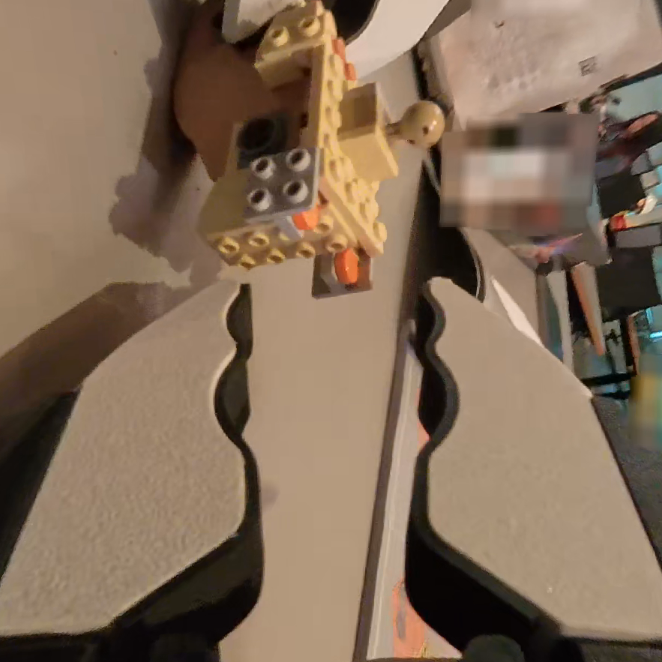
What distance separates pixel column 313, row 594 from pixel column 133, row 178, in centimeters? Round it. They're about 13 cm apart.
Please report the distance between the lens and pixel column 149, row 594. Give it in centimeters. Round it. Depth: 6 cm.
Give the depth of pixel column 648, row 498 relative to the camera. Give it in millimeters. About 77 mm.
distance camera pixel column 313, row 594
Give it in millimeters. Somewhere near 186 mm.
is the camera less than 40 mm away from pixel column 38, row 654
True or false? false
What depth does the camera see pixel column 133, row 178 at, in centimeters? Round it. The camera is 15 cm from pixel column 133, row 178.
